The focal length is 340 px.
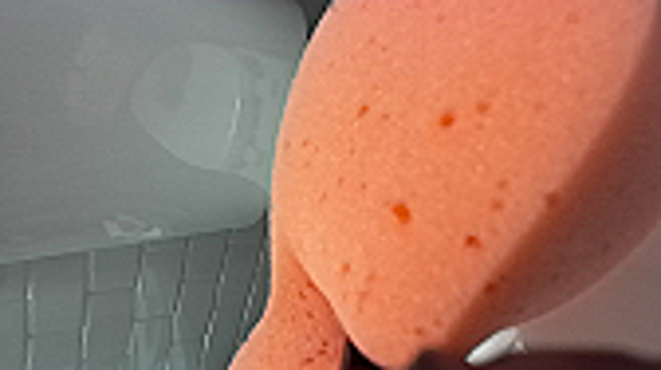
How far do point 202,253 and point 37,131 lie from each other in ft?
1.32

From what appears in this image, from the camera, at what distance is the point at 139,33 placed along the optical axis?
33.7cm

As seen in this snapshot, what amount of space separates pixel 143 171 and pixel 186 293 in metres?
0.40

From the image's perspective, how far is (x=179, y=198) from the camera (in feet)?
1.40

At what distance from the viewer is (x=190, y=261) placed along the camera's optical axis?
67.7 centimetres

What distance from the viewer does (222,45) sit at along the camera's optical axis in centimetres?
37.8

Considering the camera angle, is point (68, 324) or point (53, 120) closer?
point (53, 120)

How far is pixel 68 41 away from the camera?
0.32 metres

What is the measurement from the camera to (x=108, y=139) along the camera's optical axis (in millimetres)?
360

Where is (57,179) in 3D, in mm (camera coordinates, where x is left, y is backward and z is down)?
(274, -354, -9)

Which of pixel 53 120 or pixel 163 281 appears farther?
pixel 163 281

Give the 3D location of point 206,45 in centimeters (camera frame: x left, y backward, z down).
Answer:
(12.4, -37.0, -15.4)

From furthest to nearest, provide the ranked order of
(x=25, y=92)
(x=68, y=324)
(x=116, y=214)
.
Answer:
(x=68, y=324)
(x=116, y=214)
(x=25, y=92)

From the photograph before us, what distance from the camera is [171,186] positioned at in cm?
41.4

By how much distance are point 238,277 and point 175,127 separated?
0.45 meters

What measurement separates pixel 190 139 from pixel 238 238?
1.158 ft

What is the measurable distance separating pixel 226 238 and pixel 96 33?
448 millimetres

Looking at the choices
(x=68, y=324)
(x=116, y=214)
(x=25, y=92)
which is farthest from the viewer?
(x=68, y=324)

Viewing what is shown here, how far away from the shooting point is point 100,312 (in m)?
0.62

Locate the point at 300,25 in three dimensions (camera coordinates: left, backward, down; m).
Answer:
(0.025, -0.420, -0.199)

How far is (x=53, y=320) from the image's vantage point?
58.6 cm

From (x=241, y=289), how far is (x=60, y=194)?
47.5 centimetres

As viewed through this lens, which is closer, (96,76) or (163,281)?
(96,76)
